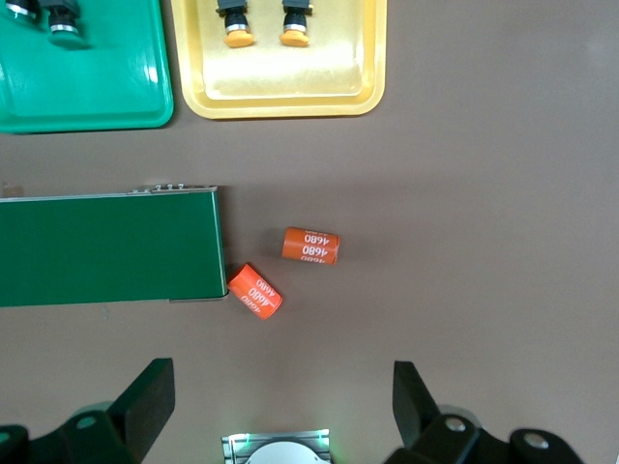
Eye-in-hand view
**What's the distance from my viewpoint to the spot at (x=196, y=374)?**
644 mm.

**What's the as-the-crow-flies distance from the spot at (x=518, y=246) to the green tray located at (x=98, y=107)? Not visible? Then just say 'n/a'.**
660 mm.

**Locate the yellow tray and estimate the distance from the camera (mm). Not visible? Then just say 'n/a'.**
(x=281, y=98), 518 mm

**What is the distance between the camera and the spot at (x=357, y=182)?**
556 mm.

